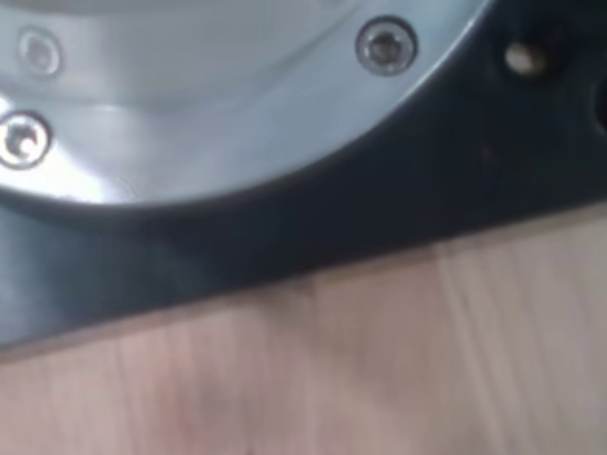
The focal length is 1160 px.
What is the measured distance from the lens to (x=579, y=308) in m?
0.174

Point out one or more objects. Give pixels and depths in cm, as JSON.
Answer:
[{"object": "wooden desk", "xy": [382, 417], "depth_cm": 17.2}]

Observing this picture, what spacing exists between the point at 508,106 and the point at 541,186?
0.042 feet

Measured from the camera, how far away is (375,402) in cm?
17.2

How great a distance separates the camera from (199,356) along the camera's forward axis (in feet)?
0.572

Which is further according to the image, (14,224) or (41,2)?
(14,224)

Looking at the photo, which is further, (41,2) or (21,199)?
(21,199)

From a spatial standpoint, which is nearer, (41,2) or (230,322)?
(41,2)

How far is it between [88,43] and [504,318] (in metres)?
0.072

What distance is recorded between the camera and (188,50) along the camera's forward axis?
0.527 ft

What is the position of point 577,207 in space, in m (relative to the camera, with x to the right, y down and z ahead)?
(0.040, -0.003, 0.173)

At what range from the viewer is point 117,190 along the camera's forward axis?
0.164 m

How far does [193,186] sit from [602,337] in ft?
0.209

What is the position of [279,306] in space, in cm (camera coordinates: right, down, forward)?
(-0.4, 1.2, 17.5)

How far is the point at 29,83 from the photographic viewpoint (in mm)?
165

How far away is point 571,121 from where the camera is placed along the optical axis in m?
0.174

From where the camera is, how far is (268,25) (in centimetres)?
16.1
